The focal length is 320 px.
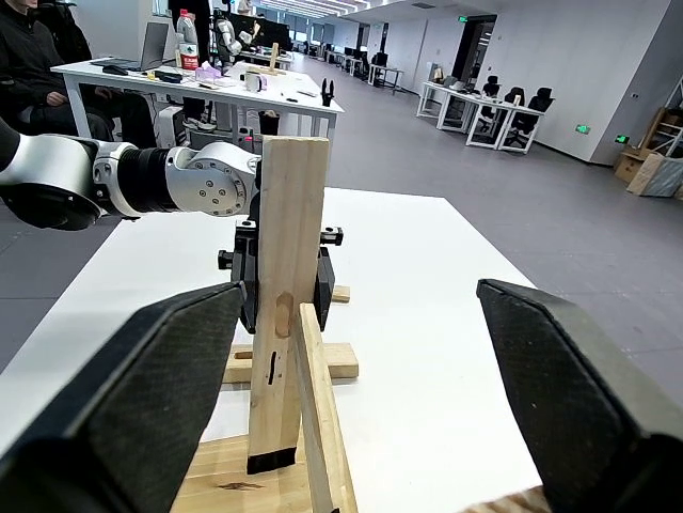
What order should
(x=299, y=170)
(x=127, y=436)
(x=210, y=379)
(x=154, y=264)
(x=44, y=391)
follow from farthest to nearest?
(x=154, y=264), (x=44, y=391), (x=299, y=170), (x=210, y=379), (x=127, y=436)

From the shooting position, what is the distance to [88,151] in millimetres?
277

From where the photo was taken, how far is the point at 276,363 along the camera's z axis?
218mm

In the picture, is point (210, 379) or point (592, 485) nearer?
point (592, 485)

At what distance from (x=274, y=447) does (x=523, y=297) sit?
0.227 m

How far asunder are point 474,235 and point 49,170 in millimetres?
646

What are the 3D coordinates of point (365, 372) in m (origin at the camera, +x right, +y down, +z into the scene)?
(0.012, 0.110, 0.353)

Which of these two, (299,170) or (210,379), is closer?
(210,379)

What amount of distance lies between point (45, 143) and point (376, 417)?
14.39 inches

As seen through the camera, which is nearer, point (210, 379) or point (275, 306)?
point (210, 379)

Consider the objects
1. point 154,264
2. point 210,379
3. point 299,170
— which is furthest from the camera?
point 154,264

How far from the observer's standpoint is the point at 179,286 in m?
0.423

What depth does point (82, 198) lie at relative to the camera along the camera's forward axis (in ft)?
0.866

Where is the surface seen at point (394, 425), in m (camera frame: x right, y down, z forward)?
(0.037, 0.146, 0.307)

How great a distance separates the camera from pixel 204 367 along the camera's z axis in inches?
3.04

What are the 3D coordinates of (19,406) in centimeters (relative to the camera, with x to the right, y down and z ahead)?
(-28.3, 11.3, 26.9)

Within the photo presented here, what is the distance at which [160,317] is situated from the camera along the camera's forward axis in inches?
2.54

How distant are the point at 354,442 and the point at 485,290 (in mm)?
244

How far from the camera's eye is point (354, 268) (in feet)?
1.698

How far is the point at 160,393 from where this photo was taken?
0.061 m

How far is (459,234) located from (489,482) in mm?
483

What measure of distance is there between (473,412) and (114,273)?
46.9 centimetres

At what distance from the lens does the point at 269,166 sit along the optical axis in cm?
17.3
